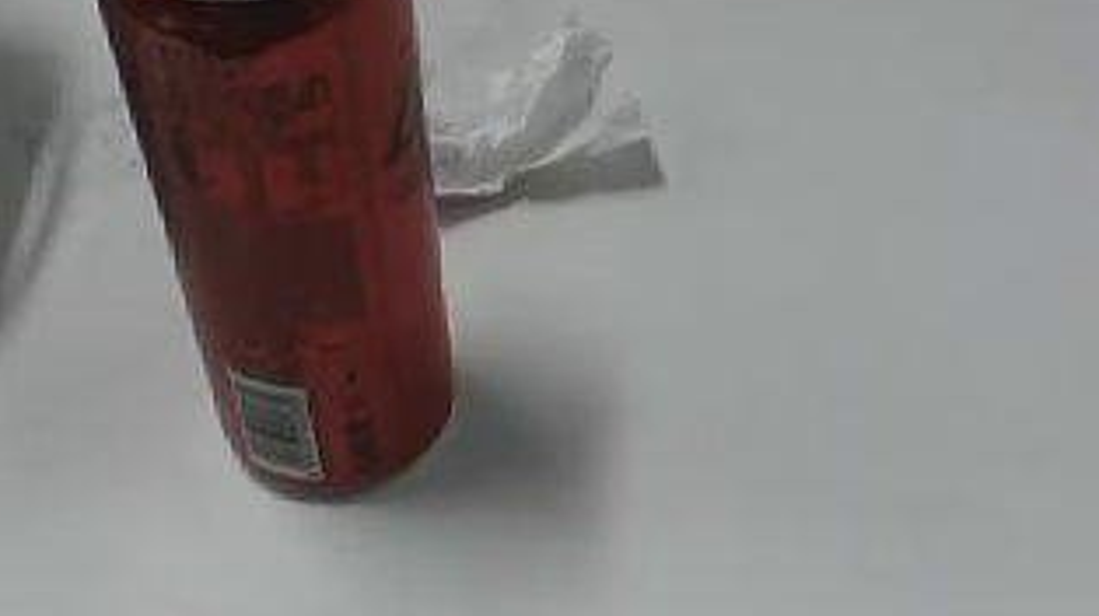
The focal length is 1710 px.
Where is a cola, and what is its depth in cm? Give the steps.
Position in the image: (281, 152)
Endpoints: (150, 187), (425, 118)
Size in pixels = sqrt((425 - 150)**2 + (187 - 118)**2) = 284 px
Actual size ~ 5.4 cm
Depth = focal length * actual size / size in pixels = 1710 * 5.4 / 284 = 32.5 cm
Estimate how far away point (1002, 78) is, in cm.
48.2
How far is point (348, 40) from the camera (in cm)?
30.3
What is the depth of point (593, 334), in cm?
42.6
